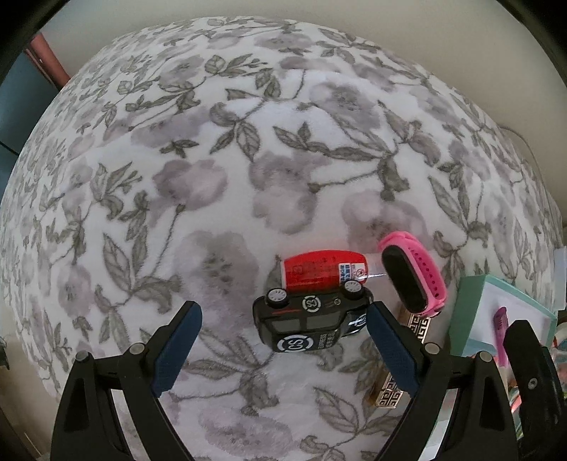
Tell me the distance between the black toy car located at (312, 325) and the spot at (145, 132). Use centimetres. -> Roughly 20.8 centimetres in a straight line.
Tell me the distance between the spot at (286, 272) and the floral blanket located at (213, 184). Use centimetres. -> Roughly 8.8 centimetres in a straight line.
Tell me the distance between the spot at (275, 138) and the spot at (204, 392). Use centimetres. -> Roughly 20.8 centimetres in a straight line.
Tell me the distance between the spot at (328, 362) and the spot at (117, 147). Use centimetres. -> Roughly 26.7 centimetres in a straight line.
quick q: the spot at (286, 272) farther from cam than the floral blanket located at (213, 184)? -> no
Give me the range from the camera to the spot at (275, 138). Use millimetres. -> Looks like 163 millimetres.
